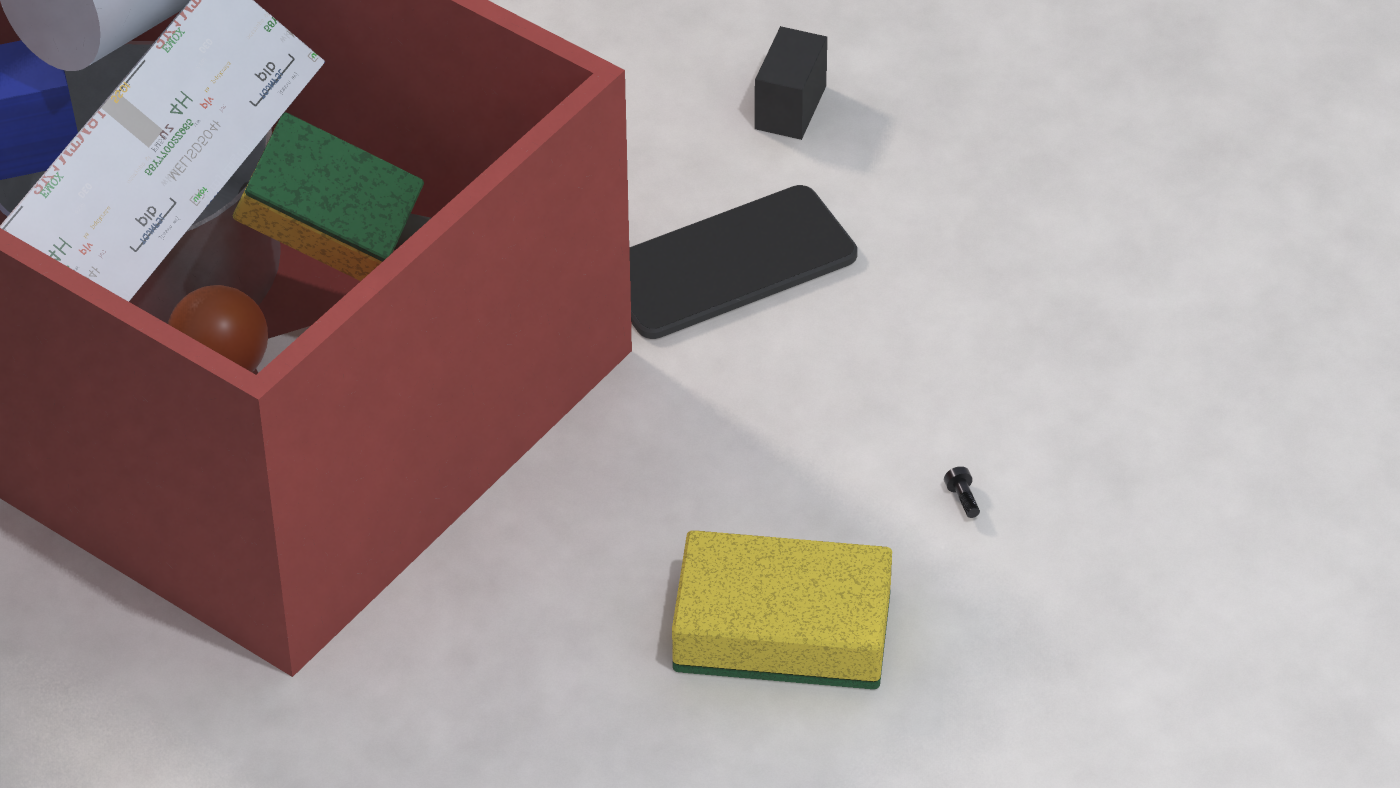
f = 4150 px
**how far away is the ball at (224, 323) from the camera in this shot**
2.30 m

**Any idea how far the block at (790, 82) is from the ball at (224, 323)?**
0.40 m

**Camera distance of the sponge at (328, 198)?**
2.26 m

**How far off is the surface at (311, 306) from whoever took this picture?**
2.41 m

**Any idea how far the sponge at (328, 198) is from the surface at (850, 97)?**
0.41 m

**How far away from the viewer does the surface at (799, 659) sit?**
2.21 m

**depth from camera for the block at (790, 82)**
2.48 m

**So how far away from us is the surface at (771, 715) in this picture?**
2.21 m

